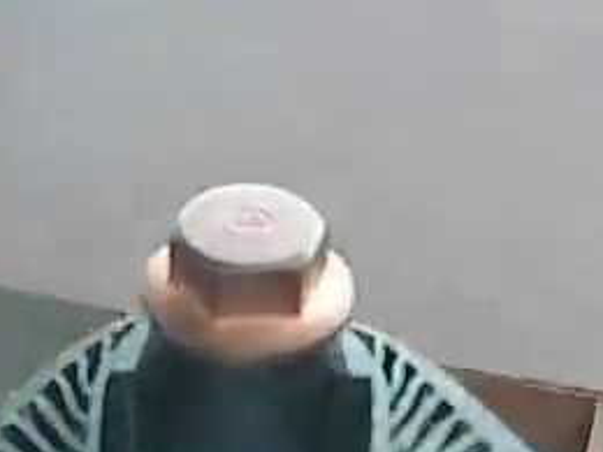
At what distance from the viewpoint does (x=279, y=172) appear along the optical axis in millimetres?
512

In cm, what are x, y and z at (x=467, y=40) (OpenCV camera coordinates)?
(7.2, -8.1, 44.6)

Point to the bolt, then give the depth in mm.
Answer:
(249, 260), 110 mm

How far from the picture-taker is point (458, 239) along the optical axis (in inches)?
19.21

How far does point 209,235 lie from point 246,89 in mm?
392

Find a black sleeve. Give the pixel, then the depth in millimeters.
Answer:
[240, 448], 117 millimeters

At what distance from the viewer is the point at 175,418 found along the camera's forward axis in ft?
0.389

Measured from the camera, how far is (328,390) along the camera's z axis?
0.384 ft

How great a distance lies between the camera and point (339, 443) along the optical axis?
118 mm

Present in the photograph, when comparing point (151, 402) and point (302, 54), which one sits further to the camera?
point (302, 54)

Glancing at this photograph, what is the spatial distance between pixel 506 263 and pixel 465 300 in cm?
3.0

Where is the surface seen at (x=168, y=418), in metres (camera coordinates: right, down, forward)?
(-0.015, 0.021, 0.119)

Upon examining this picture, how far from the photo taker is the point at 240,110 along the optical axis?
0.506 metres

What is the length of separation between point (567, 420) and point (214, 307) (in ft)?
0.954

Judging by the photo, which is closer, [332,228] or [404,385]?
[404,385]

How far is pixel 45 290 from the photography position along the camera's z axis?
1.995ft

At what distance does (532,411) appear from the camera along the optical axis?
15.03 inches

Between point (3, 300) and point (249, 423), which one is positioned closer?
point (249, 423)

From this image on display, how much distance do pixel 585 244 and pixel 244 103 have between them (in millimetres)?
174
